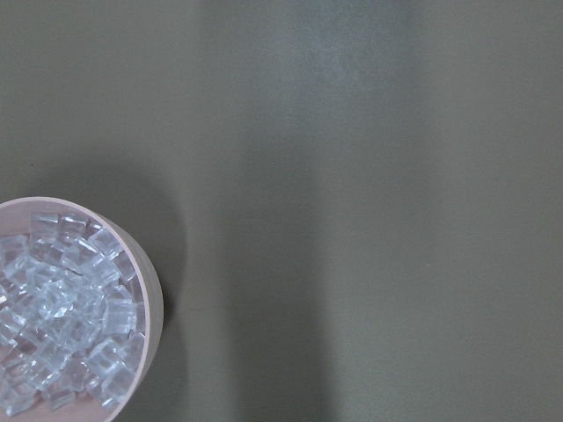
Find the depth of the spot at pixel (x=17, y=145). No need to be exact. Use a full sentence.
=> The distance from the camera to the spot at pixel (x=17, y=145) is 44 cm.
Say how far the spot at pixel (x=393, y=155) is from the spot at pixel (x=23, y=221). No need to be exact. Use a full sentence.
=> As the crow flies, the spot at pixel (x=393, y=155) to the spot at pixel (x=23, y=221) is 34 cm.
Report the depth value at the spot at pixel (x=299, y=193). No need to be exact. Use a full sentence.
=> The spot at pixel (x=299, y=193) appears at a camera distance of 39 cm.
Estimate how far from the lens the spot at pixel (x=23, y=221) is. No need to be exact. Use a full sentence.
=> In this image, the depth of the spot at pixel (x=23, y=221) is roughly 36 cm.
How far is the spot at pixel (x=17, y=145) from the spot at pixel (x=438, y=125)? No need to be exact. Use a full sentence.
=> The distance from the spot at pixel (x=17, y=145) to the spot at pixel (x=438, y=125) is 44 cm.
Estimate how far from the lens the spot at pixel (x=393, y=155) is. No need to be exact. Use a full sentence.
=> The camera is separated from the spot at pixel (x=393, y=155) by 38 cm.
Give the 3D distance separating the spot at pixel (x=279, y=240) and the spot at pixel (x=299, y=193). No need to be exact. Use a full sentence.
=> The Euclidean distance from the spot at pixel (x=279, y=240) to the spot at pixel (x=299, y=193) measures 5 cm.
